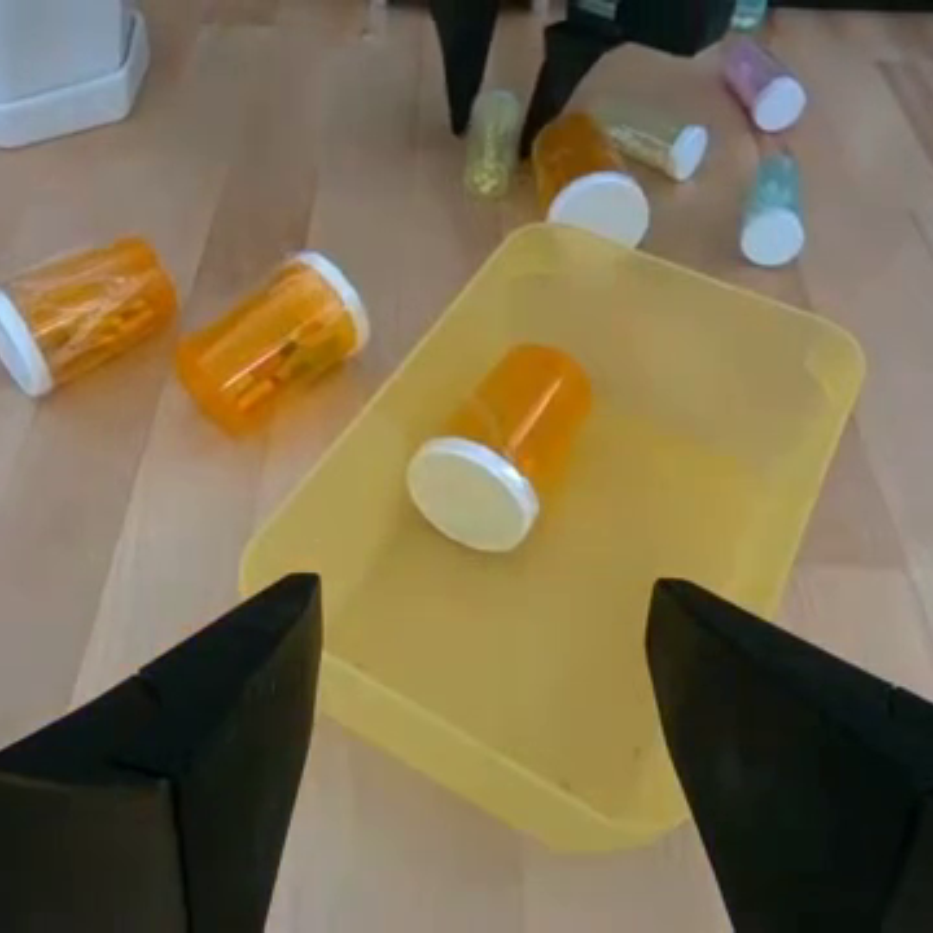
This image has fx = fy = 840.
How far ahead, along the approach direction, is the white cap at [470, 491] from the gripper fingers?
About 163 millimetres.

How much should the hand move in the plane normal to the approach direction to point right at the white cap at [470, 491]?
Right: 8 millimetres, down: 44 millimetres.

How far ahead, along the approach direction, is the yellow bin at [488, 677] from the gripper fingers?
About 136 millimetres.

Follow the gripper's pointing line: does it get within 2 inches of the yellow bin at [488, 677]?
No

